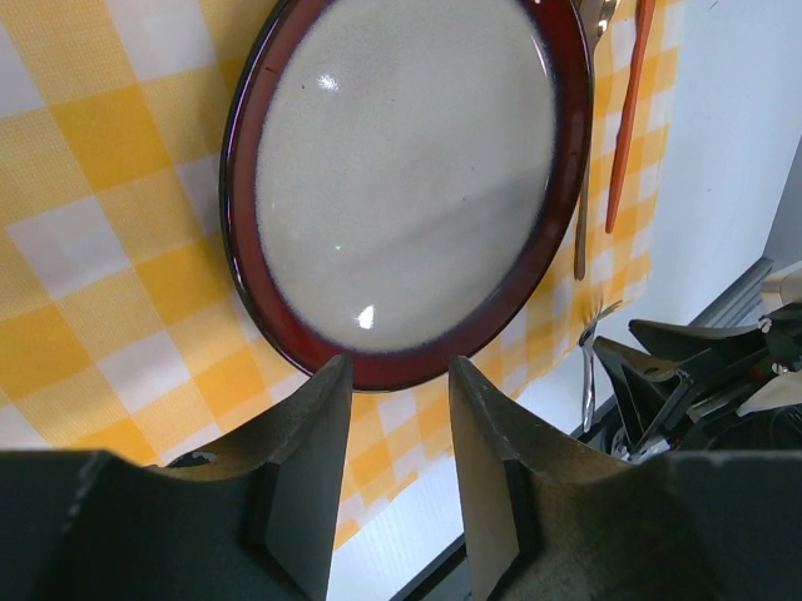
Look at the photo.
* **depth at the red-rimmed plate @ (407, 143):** 8.2in.
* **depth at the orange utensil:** 11.5in.
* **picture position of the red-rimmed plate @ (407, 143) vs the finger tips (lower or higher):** Higher.
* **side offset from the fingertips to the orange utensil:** Right by 5.6in.
